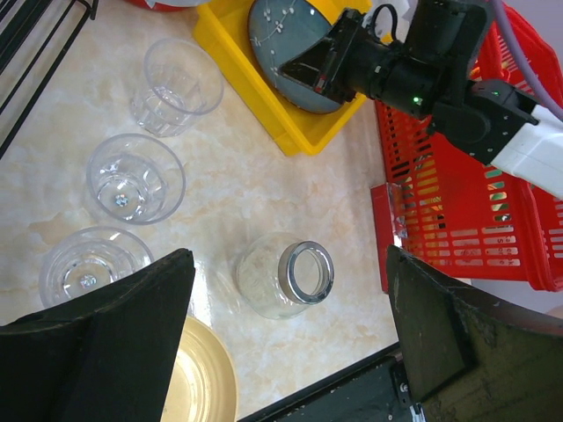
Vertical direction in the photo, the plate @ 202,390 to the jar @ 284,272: up.
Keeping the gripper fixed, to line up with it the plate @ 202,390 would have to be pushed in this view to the right.
